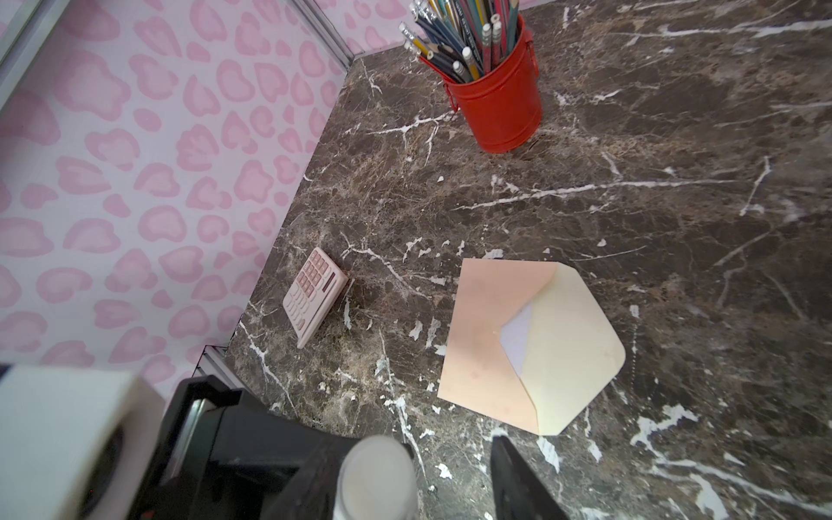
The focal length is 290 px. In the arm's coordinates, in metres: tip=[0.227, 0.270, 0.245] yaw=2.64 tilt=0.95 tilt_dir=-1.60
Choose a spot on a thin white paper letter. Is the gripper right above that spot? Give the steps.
Thin white paper letter: at (517, 342)
Going straight down, the gripper lands at: (540, 389)
Gap right in the picture ≈ -0.017 m
Gap up in the picture ≈ 0.042 m
Picture right, in the arm's axes = (cos(yaw), sin(yaw)) = (cos(2.64), sin(2.64)) = (-0.877, 0.481)
Picture up, in the arm's axes = (-sin(yaw), cos(yaw)) = (-0.481, -0.877)
Move = gap right · picture right + gap up · picture up = -0.017 · (-0.877, 0.481) + 0.042 · (-0.481, -0.877) = (-0.005, -0.045) m
Target = tip + move = (0.227, 0.270) + (-0.005, -0.045) = (0.222, 0.225) m
Distance to move = √((-0.005)² + (-0.045)²) = 0.045 m
Lined up (within 0.02 m)? 0.045 ≥ 0.02, so no
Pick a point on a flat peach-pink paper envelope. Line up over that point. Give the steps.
Flat peach-pink paper envelope: at (485, 352)
Going straight down, the gripper lands at: (540, 389)
Gap right in the picture ≈ -0.053 m
Gap up in the picture ≈ 0.035 m
Picture right, in the arm's axes = (cos(yaw), sin(yaw)) = (cos(2.64), sin(2.64)) = (-0.877, 0.481)
Picture up, in the arm's axes = (-sin(yaw), cos(yaw)) = (-0.481, -0.877)
Move = gap right · picture right + gap up · picture up = -0.053 · (-0.877, 0.481) + 0.035 · (-0.481, -0.877) = (0.030, -0.056) m
Target = tip + move = (0.227, 0.270) + (0.030, -0.056) = (0.257, 0.214) m
Distance to move = √(0.030² + (-0.056)²) = 0.064 m
Lined up to begin with (within 0.02 m)? 0.064 ≥ 0.02, so no
